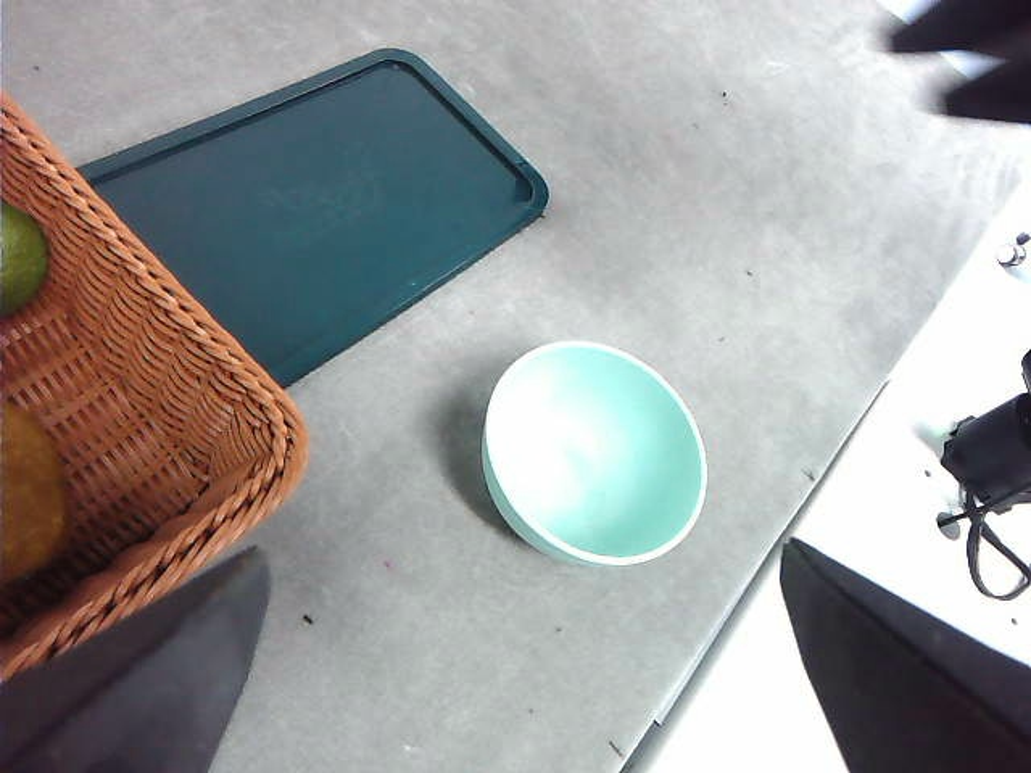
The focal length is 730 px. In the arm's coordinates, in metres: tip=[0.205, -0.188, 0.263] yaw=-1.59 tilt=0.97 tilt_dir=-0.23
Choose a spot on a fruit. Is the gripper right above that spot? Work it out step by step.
Fruit: pixel (23, 258)
Where the gripper would land: (373, 751)
Error right in the picture ≈ -0.175 m
Error up in the picture ≈ 0.178 m
Picture right, in the arm's axes = (cos(yaw), sin(yaw)) = (cos(-1.59), sin(-1.59)) = (-0.019, -1.000)
Picture up, in the arm's axes = (-sin(yaw), cos(yaw)) = (1.000, -0.019)
Move = error right × picture right + error up × picture up = -0.175 × (-0.019, -1.000) + 0.178 × (1.000, -0.019) = (0.181, 0.172) m
New position = tip + move = (0.205, -0.188) + (0.181, 0.172) = (0.386, -0.016) m
Distance to move = √(0.181² + 0.172²) = 0.250 m
Lined up (within 0.02 m)? 0.250 ≥ 0.02, so no
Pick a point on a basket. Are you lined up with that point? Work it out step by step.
Basket: pixel (181, 442)
Where the gripper would land: (373, 751)
Error right in the picture ≈ -0.103 m
Error up in the picture ≈ 0.123 m
Picture right, in the arm's axes = (cos(yaw), sin(yaw)) = (cos(-1.59), sin(-1.59)) = (-0.019, -1.000)
Picture up, in the arm's axes = (-sin(yaw), cos(yaw)) = (1.000, -0.019)
Move = error right × picture right + error up × picture up = -0.103 × (-0.019, -1.000) + 0.123 × (1.000, -0.019) = (0.125, 0.101) m
New position = tip + move = (0.205, -0.188) + (0.125, 0.101) = (0.330, -0.087) m
Distance to move = √(0.125² + 0.101²) = 0.161 m
Lined up (within 0.02 m)? 0.161 ≥ 0.02, so no
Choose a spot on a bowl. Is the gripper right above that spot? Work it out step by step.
Bowl: pixel (592, 442)
Where the gripper would land: (373, 751)
Error right in the picture ≈ 0.109 m
Error up in the picture ≈ 0.166 m
Picture right, in the arm's axes = (cos(yaw), sin(yaw)) = (cos(-1.59), sin(-1.59)) = (-0.019, -1.000)
Picture up, in the arm's axes = (-sin(yaw), cos(yaw)) = (1.000, -0.019)
Move = error right × picture right + error up × picture up = 0.109 × (-0.019, -1.000) + 0.166 × (1.000, -0.019) = (0.164, -0.112) m
New position = tip + move = (0.205, -0.188) + (0.164, -0.112) = (0.369, -0.300) m
Distance to move = √(0.164² + (-0.112)²) = 0.199 m
Lined up (within 0.02 m)? 0.199 ≥ 0.02, so no
